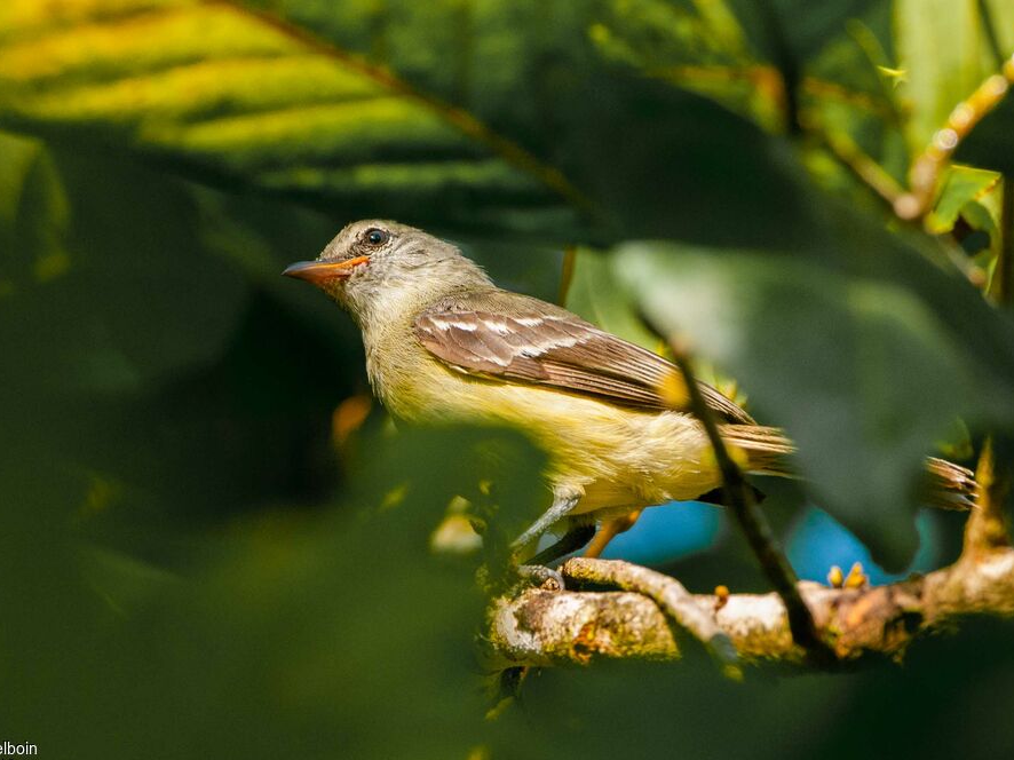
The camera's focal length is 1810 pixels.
Depth to the leaf at column 853, row 357, please.
Approx. 294mm.
From the thin twig at column 988, row 468, how far is the leaf at column 853, row 357?
Approx. 58mm.
